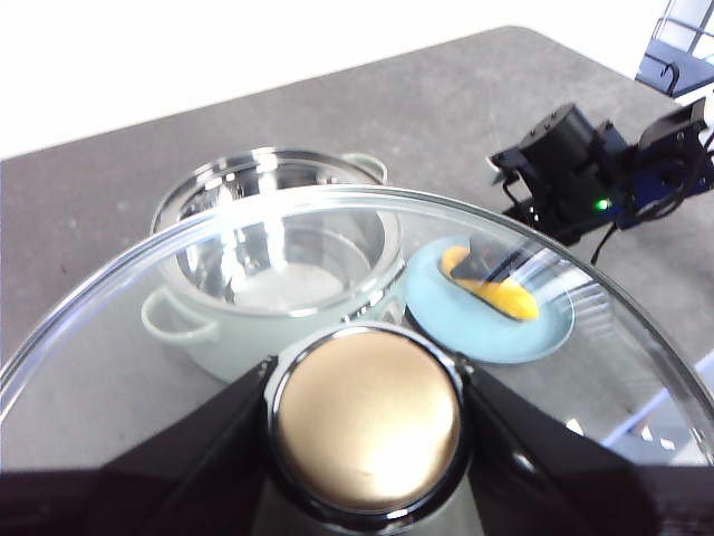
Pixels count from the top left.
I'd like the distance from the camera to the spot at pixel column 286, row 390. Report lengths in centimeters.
approx. 10.1 centimeters
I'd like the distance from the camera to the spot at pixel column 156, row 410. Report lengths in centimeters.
approx. 48.6 centimeters
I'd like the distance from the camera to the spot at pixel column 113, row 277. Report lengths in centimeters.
approx. 16.0 centimeters
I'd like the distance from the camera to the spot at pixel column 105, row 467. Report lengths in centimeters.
approx. 7.4 centimeters
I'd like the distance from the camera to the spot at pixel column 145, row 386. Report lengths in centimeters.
approx. 47.8 centimeters
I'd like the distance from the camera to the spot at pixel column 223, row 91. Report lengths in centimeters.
approx. 90.2 centimeters
